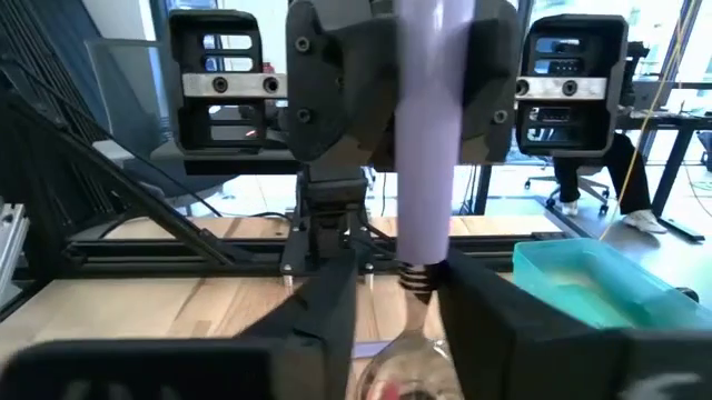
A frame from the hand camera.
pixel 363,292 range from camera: 46.1cm
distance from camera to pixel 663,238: 246.4cm
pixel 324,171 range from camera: 43.6cm
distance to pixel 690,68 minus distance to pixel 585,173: 84.1cm
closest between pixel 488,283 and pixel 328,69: pixel 488,283
